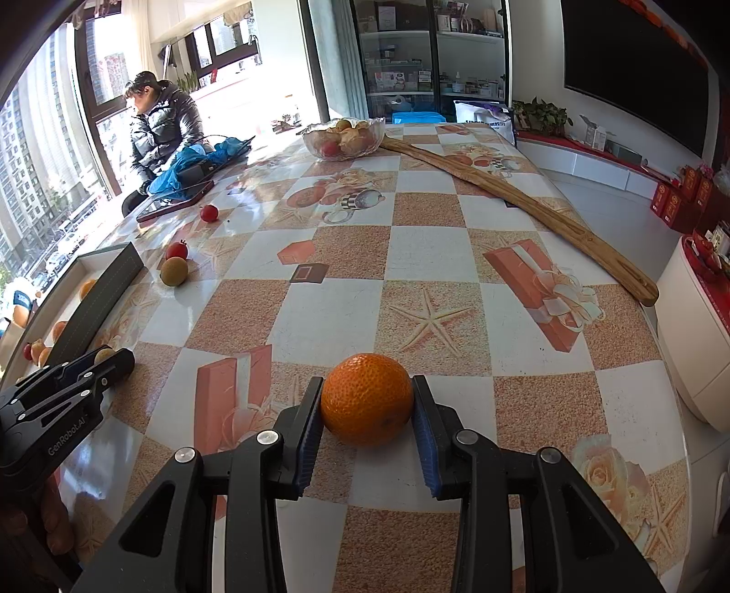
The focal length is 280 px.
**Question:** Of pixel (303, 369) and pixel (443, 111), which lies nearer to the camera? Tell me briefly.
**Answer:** Pretty sure it's pixel (303, 369).

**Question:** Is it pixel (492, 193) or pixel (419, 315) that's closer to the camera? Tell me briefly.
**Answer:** Pixel (419, 315).

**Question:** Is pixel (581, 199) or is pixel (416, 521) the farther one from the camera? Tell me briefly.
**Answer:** It's pixel (581, 199).

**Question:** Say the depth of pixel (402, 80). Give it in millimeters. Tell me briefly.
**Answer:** Pixel (402, 80) sits about 1303mm away.

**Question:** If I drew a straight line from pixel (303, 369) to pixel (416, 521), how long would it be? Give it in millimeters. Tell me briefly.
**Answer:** They're about 92mm apart.

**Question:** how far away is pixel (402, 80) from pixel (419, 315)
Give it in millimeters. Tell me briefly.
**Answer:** Roughly 1846mm.

